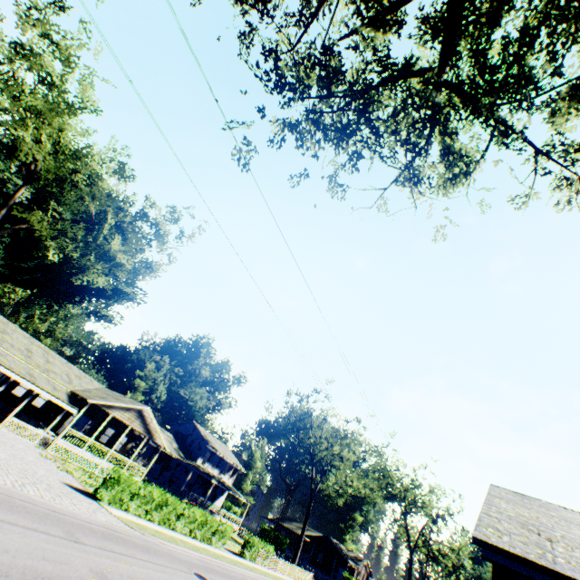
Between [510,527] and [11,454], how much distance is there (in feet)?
81.1

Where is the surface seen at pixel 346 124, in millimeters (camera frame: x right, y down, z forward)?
(2071, -6046, 10602)

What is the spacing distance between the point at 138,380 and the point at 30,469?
128 ft

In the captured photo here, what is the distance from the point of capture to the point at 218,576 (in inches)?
704

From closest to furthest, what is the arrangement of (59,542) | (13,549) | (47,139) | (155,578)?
1. (13,549)
2. (59,542)
3. (155,578)
4. (47,139)

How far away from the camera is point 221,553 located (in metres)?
24.5

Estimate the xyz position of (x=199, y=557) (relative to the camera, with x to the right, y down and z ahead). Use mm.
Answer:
(-6117, 18166, 19672)

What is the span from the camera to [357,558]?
6100cm

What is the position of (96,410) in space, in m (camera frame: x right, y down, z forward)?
(-20.29, 12.59, 30.41)

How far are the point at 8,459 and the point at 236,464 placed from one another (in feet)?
130

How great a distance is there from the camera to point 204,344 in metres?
70.9

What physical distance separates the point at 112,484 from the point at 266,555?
21.6m

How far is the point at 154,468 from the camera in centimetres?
3922

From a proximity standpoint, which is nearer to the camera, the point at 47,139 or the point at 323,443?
the point at 47,139

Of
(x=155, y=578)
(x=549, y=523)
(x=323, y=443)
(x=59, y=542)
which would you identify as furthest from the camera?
(x=323, y=443)

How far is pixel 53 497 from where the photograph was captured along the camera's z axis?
1433 cm

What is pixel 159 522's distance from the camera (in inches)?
841

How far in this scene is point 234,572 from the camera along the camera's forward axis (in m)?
21.3

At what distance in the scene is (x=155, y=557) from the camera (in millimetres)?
14586

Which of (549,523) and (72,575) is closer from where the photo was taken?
(549,523)

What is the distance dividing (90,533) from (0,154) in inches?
1814

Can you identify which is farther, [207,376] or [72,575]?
[207,376]

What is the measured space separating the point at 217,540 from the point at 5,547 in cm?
2282
